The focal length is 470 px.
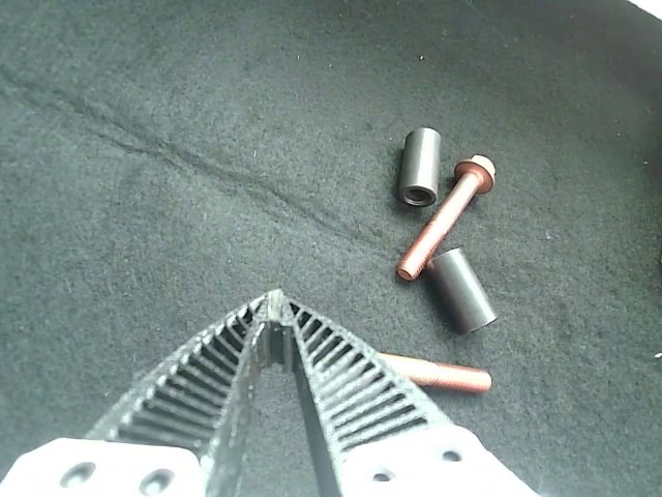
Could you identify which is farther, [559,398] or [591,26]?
[591,26]

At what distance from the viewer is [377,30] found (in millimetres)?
265

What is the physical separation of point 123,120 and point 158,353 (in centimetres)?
9.6

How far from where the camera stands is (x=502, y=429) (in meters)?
0.191

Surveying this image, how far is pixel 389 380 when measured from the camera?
94 millimetres

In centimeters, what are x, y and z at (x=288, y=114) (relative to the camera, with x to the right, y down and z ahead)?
(-1.6, -6.0, 22.0)

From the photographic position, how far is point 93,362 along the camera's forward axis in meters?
0.153

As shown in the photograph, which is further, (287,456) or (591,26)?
(591,26)

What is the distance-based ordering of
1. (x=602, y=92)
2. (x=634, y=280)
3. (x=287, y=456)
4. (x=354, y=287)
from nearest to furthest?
1. (x=287, y=456)
2. (x=354, y=287)
3. (x=634, y=280)
4. (x=602, y=92)

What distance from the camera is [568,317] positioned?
8.89 inches

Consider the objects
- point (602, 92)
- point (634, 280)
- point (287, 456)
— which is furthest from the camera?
point (602, 92)

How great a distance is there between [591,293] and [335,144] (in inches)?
5.82

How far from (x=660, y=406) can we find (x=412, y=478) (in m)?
0.213

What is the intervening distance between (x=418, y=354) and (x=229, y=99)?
13.8 centimetres

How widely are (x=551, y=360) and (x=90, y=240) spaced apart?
7.80 inches

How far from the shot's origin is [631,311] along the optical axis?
0.790 ft

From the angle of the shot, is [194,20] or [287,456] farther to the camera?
[194,20]

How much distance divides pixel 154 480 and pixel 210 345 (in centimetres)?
3.5

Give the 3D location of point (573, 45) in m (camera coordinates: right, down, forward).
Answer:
(0.172, -0.134, 0.322)

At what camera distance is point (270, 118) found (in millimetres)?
216

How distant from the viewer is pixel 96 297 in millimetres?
161

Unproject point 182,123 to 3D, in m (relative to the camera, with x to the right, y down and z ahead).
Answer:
(-0.059, -0.050, 0.200)

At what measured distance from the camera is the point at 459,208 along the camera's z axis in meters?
0.222
